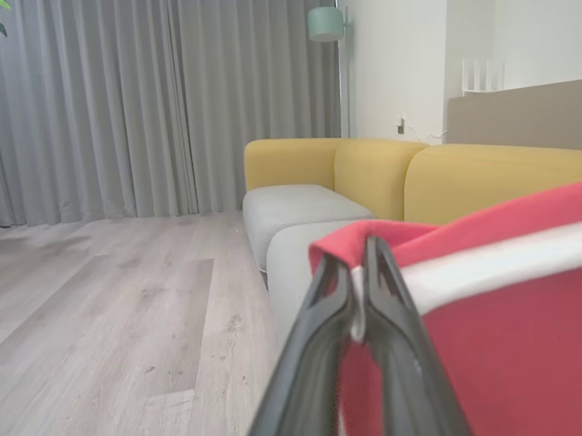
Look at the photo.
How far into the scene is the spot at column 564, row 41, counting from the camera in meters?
I'd estimate 1.31 m.
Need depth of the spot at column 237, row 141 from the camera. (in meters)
I'd say 3.55 m.
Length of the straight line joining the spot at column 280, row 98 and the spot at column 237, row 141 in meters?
It comes to 0.56 m.
